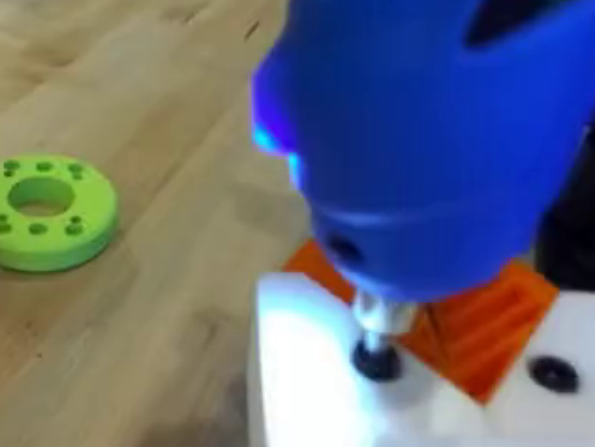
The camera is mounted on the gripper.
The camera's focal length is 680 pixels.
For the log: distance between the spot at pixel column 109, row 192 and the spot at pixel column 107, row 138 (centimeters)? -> 9.2 centimeters
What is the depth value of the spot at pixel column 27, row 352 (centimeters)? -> 32.5 centimeters
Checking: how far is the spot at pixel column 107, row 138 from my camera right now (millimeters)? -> 476 millimeters
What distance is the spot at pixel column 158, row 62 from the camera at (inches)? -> 22.6 inches
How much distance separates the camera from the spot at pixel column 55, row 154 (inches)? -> 17.6 inches
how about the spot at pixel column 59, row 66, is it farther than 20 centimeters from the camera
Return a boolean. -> True
